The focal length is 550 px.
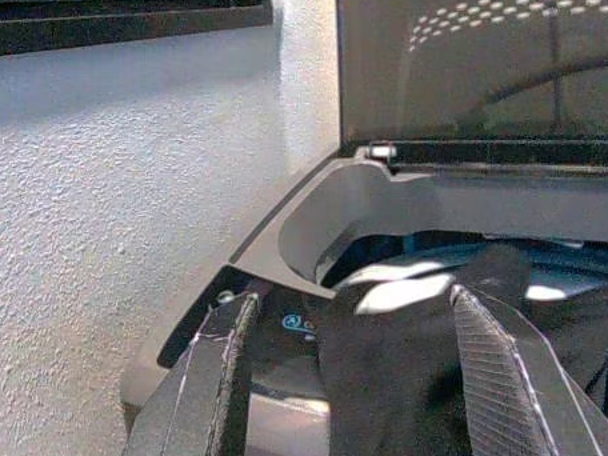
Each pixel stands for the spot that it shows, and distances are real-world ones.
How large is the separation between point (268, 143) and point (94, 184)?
0.32 m

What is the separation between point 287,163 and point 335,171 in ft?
0.82

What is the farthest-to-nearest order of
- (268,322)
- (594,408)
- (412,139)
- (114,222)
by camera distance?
1. (412,139)
2. (114,222)
3. (268,322)
4. (594,408)

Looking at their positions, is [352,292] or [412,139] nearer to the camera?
[352,292]

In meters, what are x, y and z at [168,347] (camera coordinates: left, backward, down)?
(0.090, -0.356, 0.080)

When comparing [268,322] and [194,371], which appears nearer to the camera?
[194,371]

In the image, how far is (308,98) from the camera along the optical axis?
2.705 feet

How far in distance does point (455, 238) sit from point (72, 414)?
438 millimetres

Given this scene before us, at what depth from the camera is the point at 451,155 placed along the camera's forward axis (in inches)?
22.66

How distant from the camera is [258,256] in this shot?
436 millimetres

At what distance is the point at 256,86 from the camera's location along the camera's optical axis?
28.67 inches

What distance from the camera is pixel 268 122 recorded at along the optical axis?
76.4 centimetres

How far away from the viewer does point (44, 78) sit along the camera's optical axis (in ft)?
1.42

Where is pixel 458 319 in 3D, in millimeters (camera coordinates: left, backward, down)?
(-31, -109, 18)

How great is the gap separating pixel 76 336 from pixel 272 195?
0.22 m

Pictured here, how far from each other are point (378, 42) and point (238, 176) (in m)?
0.24

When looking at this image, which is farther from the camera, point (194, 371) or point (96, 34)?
point (96, 34)

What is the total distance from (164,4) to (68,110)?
0.20 metres

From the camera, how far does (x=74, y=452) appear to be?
0.49 meters

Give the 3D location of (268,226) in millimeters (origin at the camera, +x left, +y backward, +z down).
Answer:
(31, -480, -2)

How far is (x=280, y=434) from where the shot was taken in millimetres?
289

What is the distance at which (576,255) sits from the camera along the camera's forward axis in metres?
0.58

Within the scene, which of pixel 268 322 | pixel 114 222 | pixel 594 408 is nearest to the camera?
pixel 594 408
